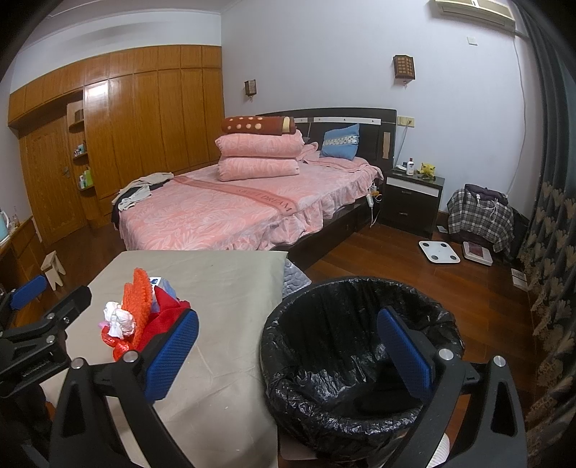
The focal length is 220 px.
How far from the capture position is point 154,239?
31.58 inches

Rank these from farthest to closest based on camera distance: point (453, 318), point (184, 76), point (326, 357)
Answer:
point (184, 76) → point (326, 357) → point (453, 318)

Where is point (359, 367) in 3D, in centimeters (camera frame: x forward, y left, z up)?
(42.3, -16.0, -27.2)

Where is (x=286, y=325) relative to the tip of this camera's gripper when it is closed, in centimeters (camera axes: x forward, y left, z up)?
(25.0, 0.5, -10.6)

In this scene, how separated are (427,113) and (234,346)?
2.19m

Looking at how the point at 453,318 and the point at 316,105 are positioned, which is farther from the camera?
the point at 316,105

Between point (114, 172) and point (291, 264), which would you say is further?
point (114, 172)

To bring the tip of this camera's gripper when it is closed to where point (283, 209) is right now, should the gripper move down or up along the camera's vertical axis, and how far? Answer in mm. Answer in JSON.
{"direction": "up", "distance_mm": 215}

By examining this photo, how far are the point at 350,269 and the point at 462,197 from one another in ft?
3.67

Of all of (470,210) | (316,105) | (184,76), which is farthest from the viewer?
(184,76)

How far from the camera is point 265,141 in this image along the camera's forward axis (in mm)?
1403

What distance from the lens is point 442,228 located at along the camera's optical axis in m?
1.68

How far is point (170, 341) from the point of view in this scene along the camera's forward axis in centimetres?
8.5

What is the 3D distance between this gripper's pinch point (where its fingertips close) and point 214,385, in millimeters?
257

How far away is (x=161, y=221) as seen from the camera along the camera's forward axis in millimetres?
950

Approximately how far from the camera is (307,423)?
20.3cm

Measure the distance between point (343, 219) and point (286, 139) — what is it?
0.68 meters

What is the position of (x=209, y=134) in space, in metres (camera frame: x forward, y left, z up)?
(3.215, 1.326, 1.863)

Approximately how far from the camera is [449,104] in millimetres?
1236

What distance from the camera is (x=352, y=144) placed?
1.81 metres

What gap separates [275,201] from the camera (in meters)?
1.12

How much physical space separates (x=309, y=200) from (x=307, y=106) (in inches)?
68.20

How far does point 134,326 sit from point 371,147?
2207 mm

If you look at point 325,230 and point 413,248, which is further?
point 413,248

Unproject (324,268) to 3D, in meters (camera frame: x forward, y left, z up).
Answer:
(1.351, -0.226, -0.141)

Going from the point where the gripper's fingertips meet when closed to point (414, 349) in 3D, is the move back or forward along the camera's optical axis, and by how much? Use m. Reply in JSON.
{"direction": "back", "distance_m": 0.055}

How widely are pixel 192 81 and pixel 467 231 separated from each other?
4084 mm
